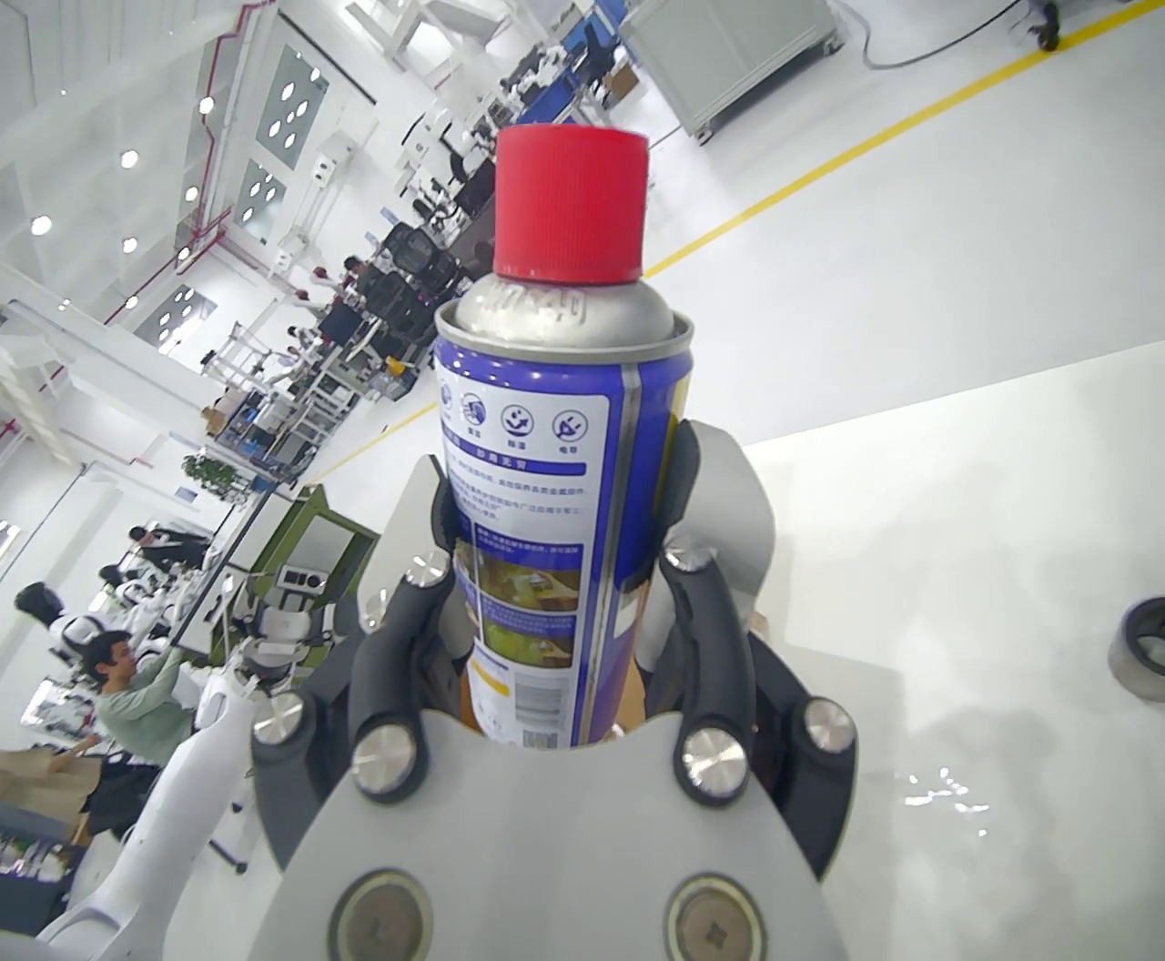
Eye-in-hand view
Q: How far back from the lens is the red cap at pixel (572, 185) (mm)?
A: 83 mm
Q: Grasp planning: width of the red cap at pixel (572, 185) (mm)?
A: 31 mm
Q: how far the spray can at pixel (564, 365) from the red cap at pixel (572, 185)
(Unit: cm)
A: 3.5 cm
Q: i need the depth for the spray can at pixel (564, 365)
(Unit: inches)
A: 3.4 in
